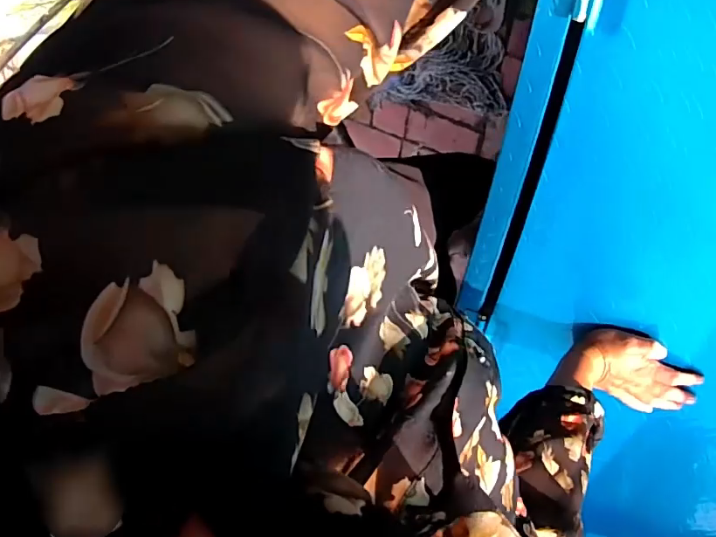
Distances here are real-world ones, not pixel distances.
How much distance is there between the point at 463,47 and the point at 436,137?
0.843 feet

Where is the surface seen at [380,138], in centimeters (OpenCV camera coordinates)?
(5.8, -34.4, 140.3)

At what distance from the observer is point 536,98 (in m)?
0.511

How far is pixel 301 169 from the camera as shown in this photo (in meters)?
0.135

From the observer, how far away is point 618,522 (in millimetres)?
832

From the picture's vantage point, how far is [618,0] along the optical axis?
393 millimetres

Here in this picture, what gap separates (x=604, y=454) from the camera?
73.1 centimetres

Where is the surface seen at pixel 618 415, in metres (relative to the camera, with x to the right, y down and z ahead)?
(0.351, 0.219, 0.671)

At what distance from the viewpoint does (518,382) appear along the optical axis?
72.7 centimetres

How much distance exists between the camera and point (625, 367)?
586 millimetres

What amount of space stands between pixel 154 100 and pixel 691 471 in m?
0.854

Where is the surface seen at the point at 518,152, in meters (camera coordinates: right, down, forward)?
(0.174, -0.124, 0.557)

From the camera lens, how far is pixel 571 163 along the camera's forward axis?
0.513m

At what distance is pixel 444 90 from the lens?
3.786ft
